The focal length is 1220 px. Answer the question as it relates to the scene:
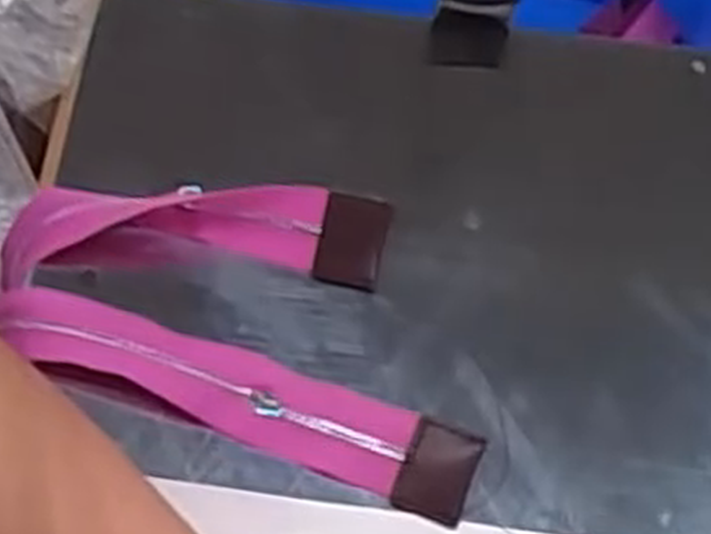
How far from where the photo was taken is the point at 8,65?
2.353 ft

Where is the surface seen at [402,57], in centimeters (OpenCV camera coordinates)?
(2.1, -9.5, 56.3)

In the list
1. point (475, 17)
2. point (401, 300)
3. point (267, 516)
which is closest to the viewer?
point (267, 516)

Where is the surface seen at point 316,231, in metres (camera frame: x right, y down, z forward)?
(-0.015, -0.014, 0.483)

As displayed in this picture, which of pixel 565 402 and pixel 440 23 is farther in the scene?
pixel 440 23

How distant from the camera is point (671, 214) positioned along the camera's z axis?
0.52 metres

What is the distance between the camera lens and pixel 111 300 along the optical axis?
18.81 inches

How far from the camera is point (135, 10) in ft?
1.78

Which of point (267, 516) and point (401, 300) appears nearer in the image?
point (267, 516)

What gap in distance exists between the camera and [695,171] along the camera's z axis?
1.736 ft

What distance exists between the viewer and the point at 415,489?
447 mm

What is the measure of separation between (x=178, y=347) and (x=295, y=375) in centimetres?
4.6

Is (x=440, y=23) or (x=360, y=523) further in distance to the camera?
(x=440, y=23)

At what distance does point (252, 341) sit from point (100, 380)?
0.06 meters

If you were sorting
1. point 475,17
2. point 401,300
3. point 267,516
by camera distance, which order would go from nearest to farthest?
point 267,516
point 401,300
point 475,17

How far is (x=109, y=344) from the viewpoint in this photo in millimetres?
459

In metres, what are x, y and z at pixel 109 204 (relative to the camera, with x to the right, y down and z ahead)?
(-0.098, -0.025, 0.485)

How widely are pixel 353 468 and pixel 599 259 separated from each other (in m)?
0.14

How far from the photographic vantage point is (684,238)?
517 millimetres

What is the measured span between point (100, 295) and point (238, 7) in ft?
0.50

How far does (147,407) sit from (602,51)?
266mm

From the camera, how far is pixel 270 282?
19.11 inches
